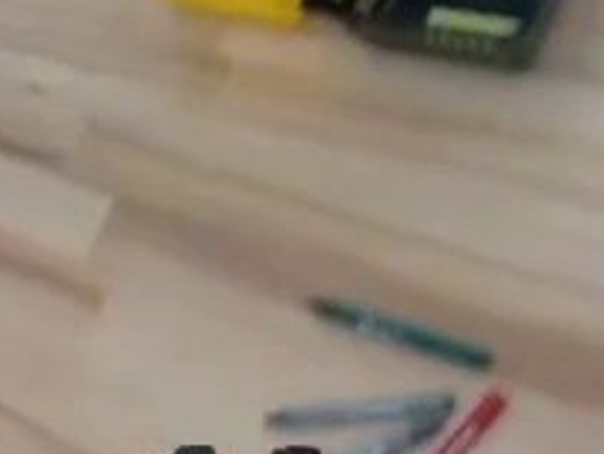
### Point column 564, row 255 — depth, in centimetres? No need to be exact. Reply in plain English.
Looking through the camera, point column 564, row 255 is about 44 cm away.

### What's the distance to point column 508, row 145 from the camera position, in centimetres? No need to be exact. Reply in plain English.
Point column 508, row 145 is at a depth of 47 cm.

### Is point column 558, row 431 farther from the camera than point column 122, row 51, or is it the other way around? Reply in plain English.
As for point column 558, row 431 and point column 122, row 51, the farther away is point column 122, row 51.

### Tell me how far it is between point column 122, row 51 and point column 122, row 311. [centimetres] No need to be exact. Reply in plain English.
A string stretched from point column 122, row 51 to point column 122, row 311 would measure 17 cm.

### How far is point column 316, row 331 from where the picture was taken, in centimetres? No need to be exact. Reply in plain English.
The photo places point column 316, row 331 at a depth of 46 cm.

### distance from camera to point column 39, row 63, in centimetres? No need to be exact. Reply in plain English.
Point column 39, row 63 has a depth from the camera of 61 cm.

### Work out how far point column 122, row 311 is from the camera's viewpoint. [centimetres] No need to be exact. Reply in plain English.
Relative to the camera, point column 122, row 311 sits at a depth of 51 cm.

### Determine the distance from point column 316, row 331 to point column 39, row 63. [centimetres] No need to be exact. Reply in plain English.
The segment joining point column 316, row 331 and point column 39, row 63 has a length of 28 cm.

